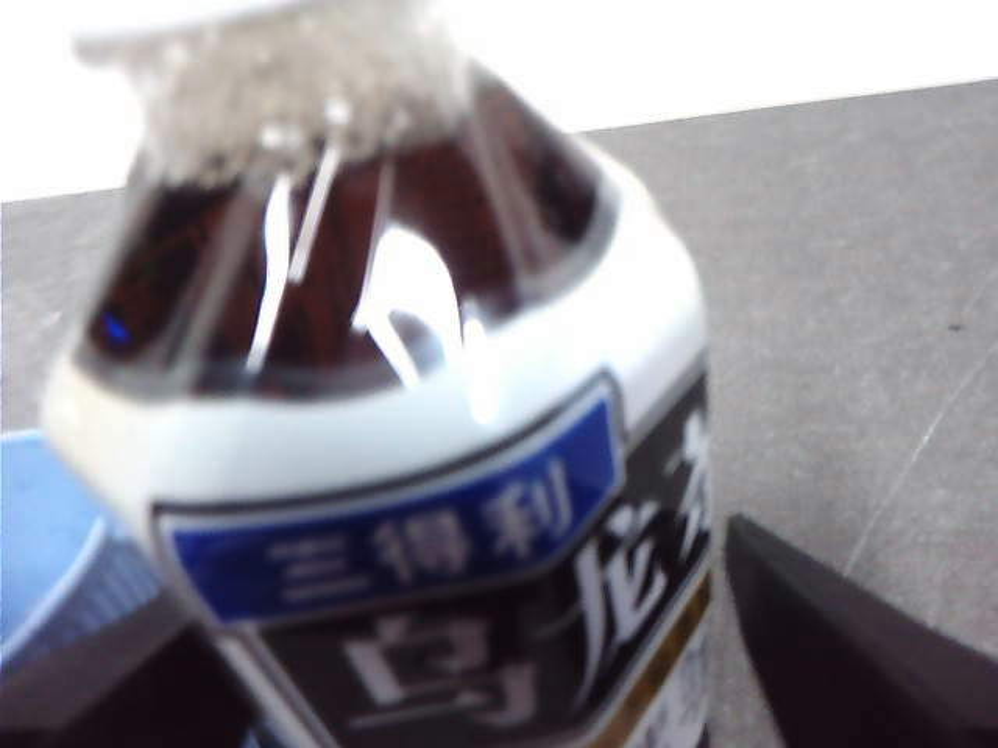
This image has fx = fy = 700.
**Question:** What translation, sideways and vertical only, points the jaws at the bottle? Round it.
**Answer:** Left by 0 in / up by 2 in

